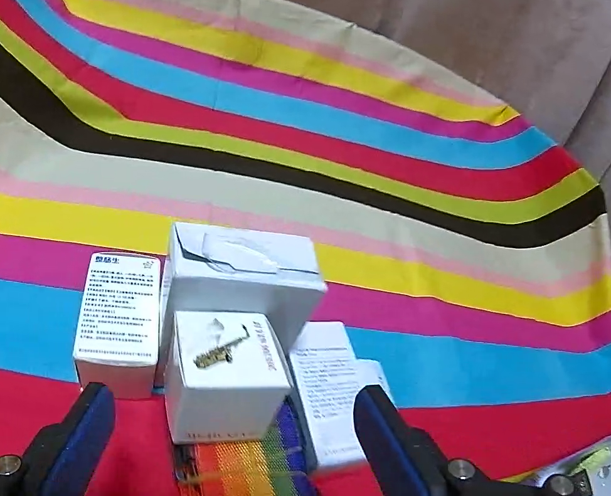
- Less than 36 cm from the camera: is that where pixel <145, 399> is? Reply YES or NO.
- YES
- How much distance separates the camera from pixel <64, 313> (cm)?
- 19.3 cm
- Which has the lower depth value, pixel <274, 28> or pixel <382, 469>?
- pixel <382, 469>
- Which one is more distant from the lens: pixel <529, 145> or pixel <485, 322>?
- pixel <529, 145>
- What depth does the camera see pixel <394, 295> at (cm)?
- 32.2 cm
